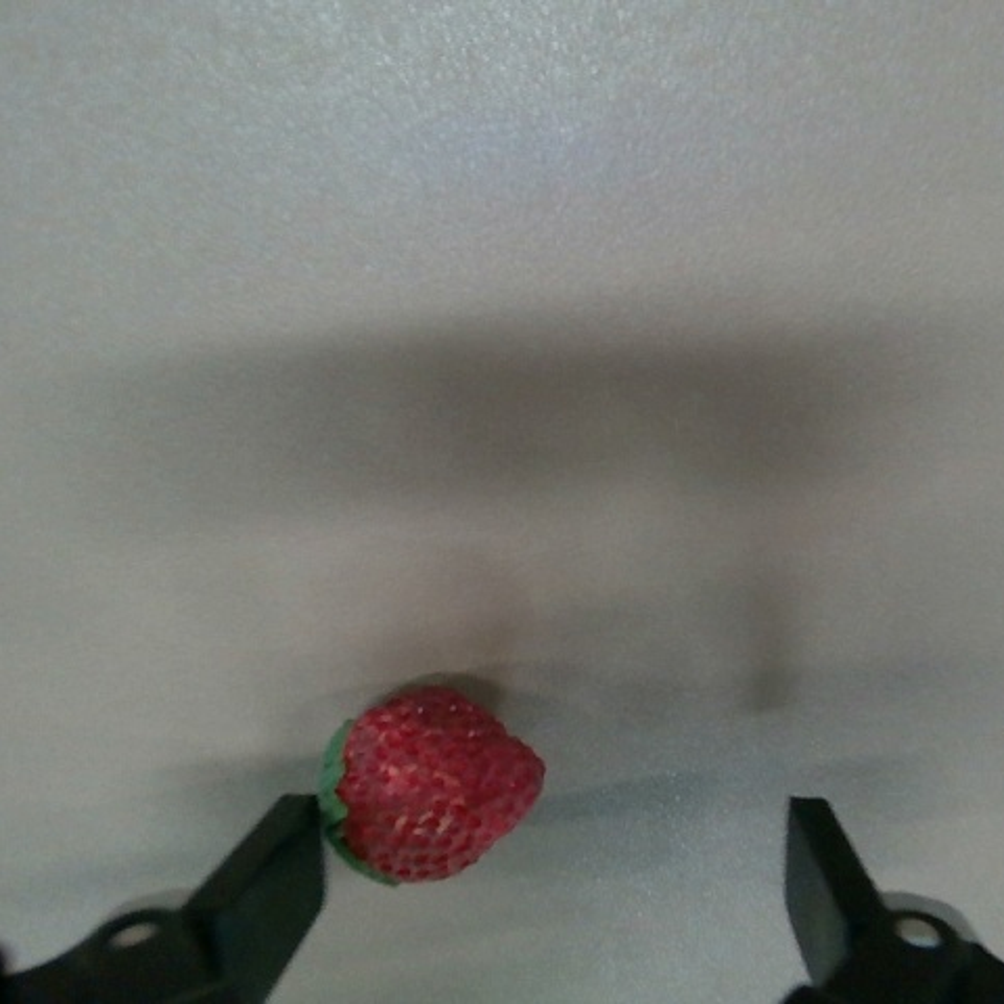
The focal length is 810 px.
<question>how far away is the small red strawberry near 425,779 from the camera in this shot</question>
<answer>I'd say 132mm.</answer>
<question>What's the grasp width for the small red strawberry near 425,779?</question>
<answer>33mm wide.</answer>
